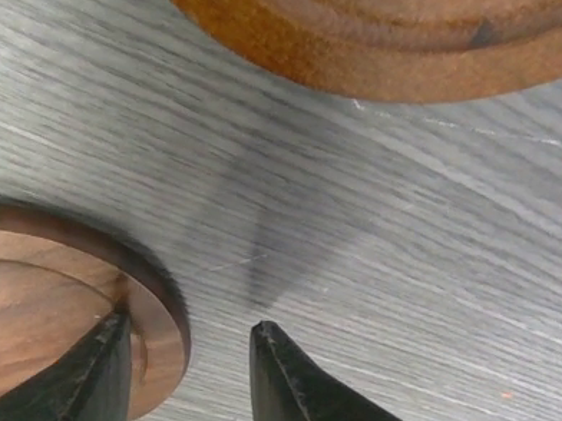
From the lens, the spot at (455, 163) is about 131 mm away.
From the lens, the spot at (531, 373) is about 186 mm away.
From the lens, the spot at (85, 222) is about 131 mm away.
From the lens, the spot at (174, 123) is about 117 mm away.
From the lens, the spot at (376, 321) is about 164 mm away.
